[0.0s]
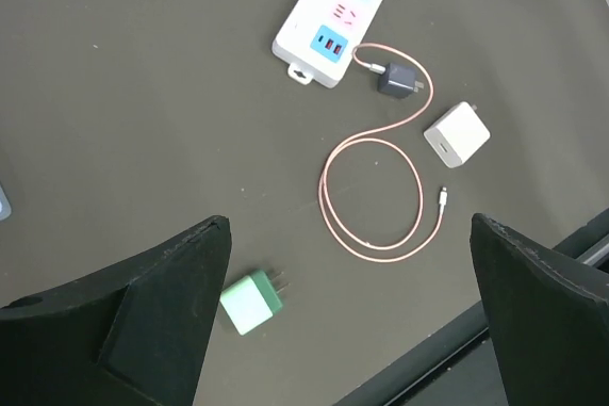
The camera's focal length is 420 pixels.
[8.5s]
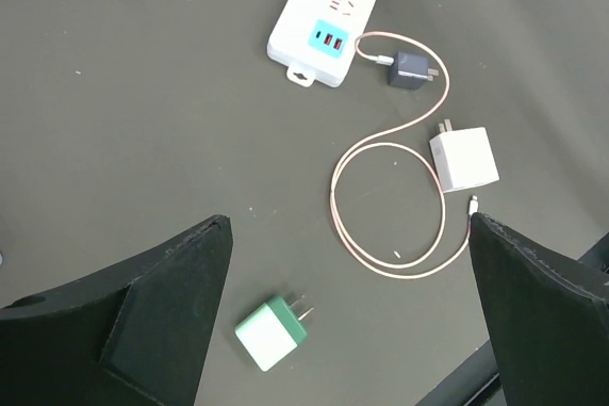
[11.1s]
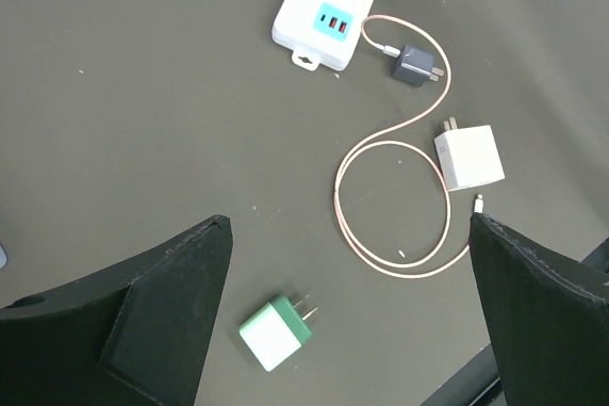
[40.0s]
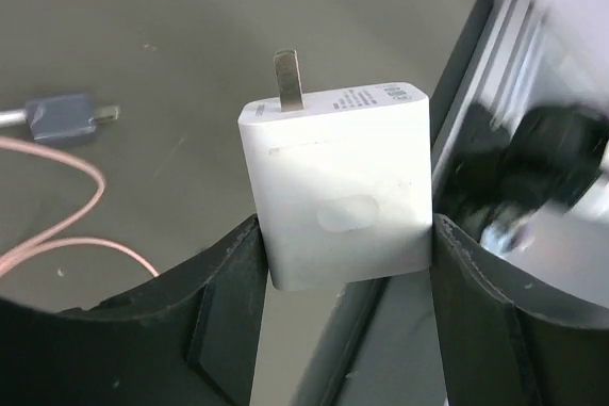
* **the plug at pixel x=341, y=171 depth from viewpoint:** 11.6 cm
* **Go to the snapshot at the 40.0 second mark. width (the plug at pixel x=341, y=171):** 5.1 cm
